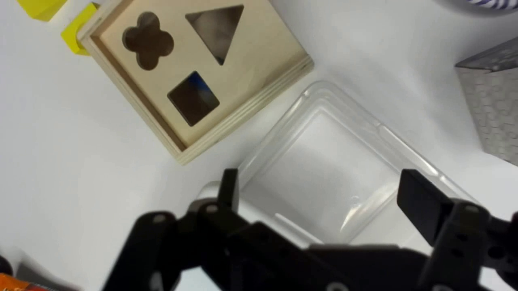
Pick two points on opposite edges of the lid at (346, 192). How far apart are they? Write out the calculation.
True size ≈ 17.9 cm
Edges: (306, 240), (395, 135)
Apparent size = sqrt((395 - 306)^2 + (240 - 135)^2) = 138 px
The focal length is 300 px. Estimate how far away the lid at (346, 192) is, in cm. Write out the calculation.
Distance = focal length * true size / apparent size = 300 * 17.9 / 138 = 38.9 cm
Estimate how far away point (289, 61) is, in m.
0.233
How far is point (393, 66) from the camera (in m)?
0.340
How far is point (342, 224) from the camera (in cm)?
39.7
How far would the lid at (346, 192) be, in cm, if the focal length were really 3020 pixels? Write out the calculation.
Distance = focal length * true size / apparent size = 3020 * 17.9 / 138 = 391.7 cm
